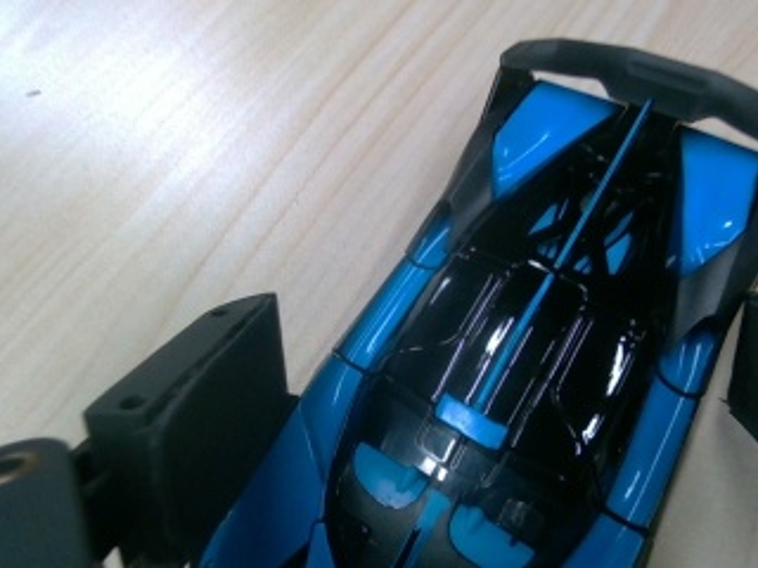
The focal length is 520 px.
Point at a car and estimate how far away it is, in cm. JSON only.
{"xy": [482, 441], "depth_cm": 8.0}
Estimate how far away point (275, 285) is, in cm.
13.3
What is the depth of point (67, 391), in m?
0.124
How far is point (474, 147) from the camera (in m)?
0.111
